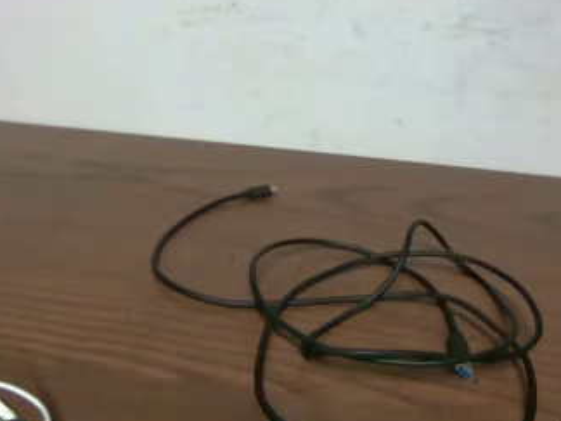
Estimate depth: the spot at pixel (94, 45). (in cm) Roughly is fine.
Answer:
The spot at pixel (94, 45) lies at roughly 62 centimeters from the camera.
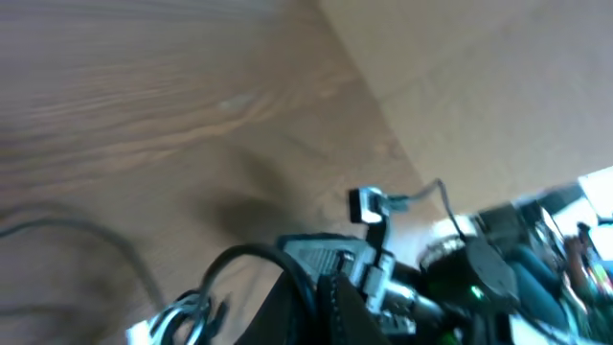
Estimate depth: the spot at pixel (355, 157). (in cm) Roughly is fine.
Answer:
The spot at pixel (355, 157) lies at roughly 72 centimeters from the camera.
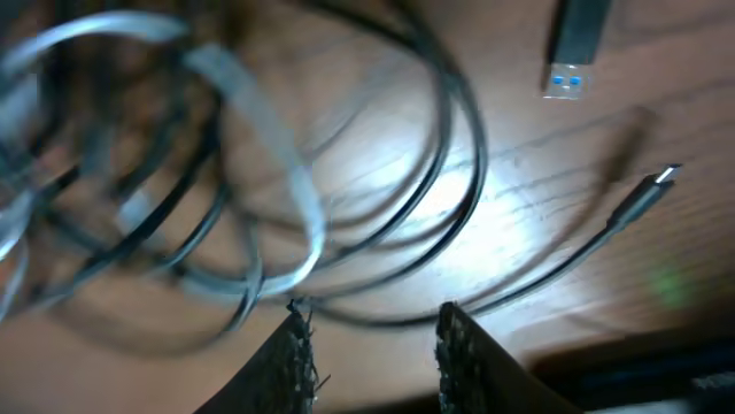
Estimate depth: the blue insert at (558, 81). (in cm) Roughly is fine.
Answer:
The blue insert at (558, 81) lies at roughly 14 centimeters from the camera.
